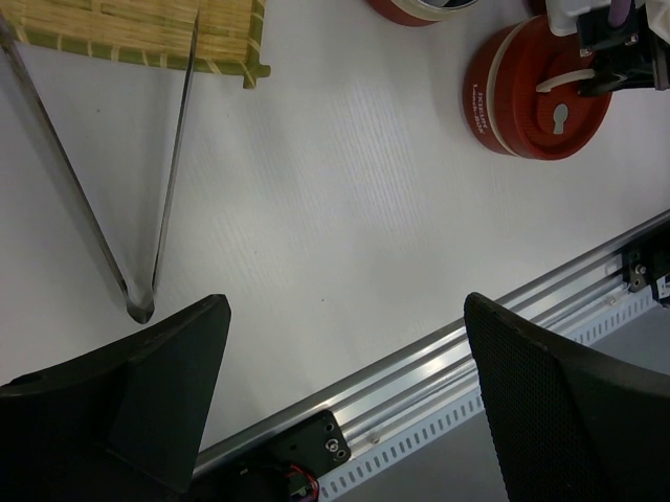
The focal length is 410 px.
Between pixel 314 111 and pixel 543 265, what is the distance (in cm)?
31.9

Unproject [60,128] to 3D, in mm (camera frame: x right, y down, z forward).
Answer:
(-190, -84, 274)

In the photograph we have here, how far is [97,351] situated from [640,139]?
569 mm

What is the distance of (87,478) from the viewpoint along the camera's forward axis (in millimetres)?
73

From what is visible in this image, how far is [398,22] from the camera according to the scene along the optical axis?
0.322m

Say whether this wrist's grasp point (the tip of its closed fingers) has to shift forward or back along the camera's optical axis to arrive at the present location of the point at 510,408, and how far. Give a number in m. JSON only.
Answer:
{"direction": "back", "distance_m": 0.041}

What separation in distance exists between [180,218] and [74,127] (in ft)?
0.302

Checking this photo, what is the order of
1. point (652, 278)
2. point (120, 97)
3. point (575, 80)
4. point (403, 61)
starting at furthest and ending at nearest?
1. point (652, 278)
2. point (403, 61)
3. point (575, 80)
4. point (120, 97)

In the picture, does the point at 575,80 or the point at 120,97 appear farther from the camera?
the point at 575,80

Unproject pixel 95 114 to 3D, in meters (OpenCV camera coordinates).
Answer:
(-0.169, -0.095, 0.279)

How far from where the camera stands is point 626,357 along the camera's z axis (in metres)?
0.575

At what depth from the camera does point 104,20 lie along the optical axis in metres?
0.260

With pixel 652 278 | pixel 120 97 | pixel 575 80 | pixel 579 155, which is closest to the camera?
pixel 120 97

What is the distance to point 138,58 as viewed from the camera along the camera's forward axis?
270 millimetres

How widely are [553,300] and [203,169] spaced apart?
422mm

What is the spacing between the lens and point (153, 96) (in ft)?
0.945

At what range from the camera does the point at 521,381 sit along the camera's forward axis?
3.96 inches

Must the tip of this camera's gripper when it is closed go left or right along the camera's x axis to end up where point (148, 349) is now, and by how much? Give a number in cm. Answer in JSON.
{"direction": "left", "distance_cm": 4.5}

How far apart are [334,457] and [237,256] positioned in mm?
246

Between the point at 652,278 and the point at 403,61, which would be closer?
the point at 403,61

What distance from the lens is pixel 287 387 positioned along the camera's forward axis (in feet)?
1.299

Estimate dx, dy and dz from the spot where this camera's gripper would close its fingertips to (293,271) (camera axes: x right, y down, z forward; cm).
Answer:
(-4.2, -0.2, 21.5)

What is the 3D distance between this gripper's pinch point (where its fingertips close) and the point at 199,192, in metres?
0.212

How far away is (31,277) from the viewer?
294 mm

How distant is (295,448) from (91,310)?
0.771 ft

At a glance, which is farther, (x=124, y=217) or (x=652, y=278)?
(x=652, y=278)

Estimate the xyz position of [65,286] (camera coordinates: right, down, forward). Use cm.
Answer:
(-20.6, 2.6, 30.3)
